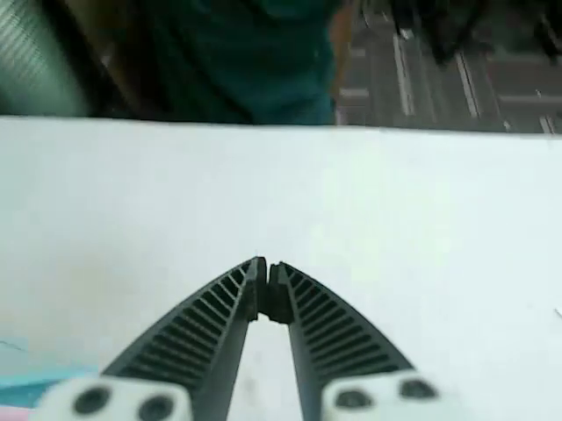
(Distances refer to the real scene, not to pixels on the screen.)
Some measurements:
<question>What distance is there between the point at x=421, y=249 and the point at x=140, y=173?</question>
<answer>about 0.282 m</answer>
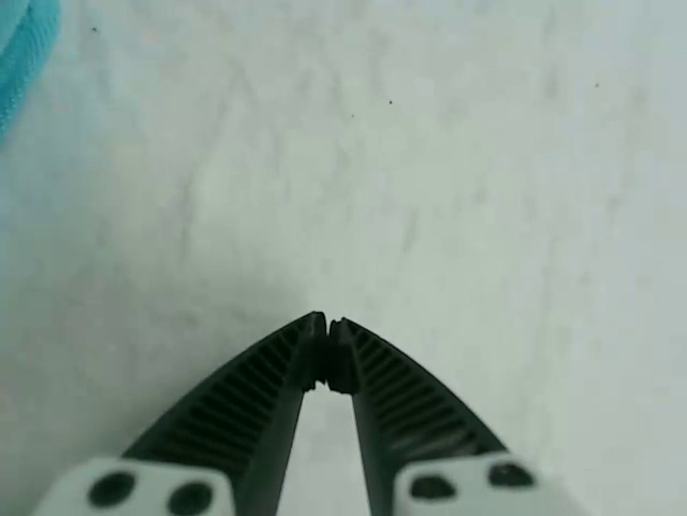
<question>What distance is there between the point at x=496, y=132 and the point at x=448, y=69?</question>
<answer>about 0.030 m</answer>
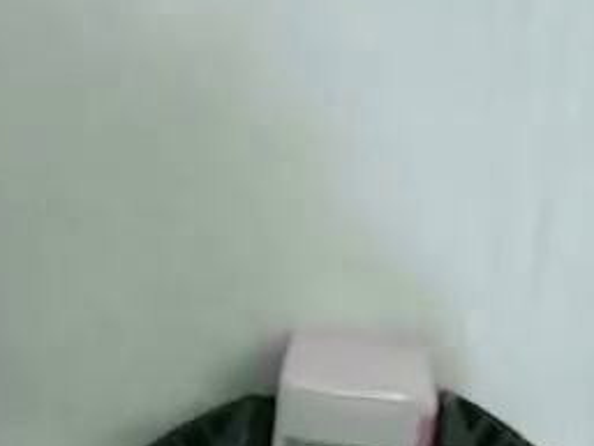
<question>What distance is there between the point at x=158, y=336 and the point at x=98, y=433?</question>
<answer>about 0.017 m</answer>
